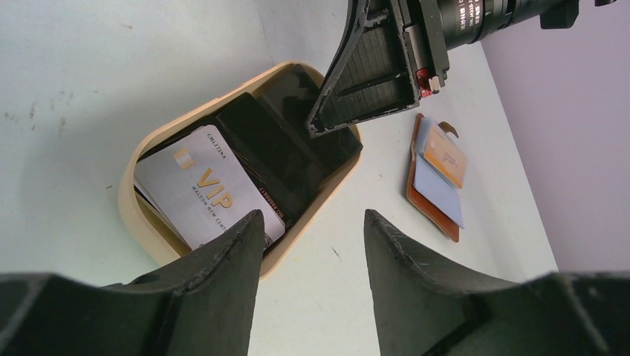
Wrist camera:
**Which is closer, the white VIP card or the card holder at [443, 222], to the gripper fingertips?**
the white VIP card

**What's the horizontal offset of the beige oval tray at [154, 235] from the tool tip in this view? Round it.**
8 cm to the left

